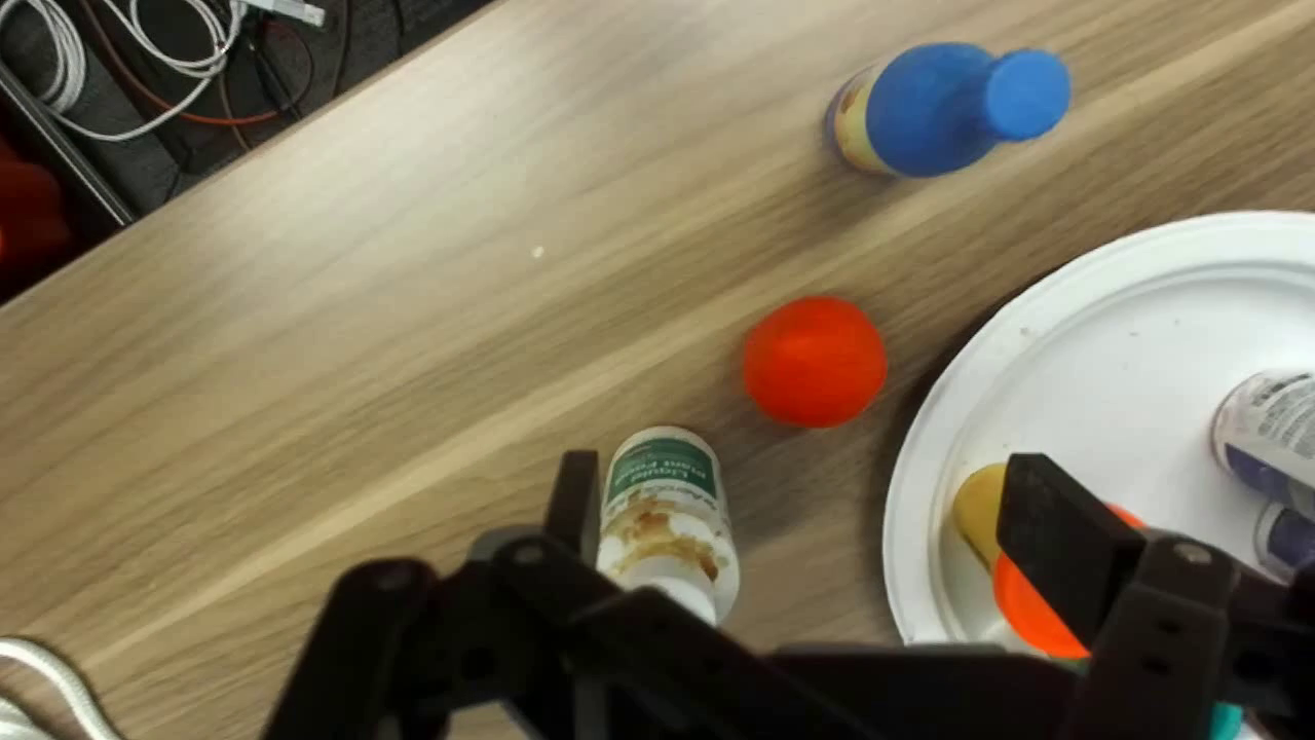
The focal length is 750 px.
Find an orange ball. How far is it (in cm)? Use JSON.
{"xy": [816, 361], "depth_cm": 22.4}
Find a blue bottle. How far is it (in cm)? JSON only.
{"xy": [931, 107], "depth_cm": 17.0}
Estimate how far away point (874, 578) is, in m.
0.292
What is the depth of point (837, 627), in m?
0.298
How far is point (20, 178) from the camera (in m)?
1.123
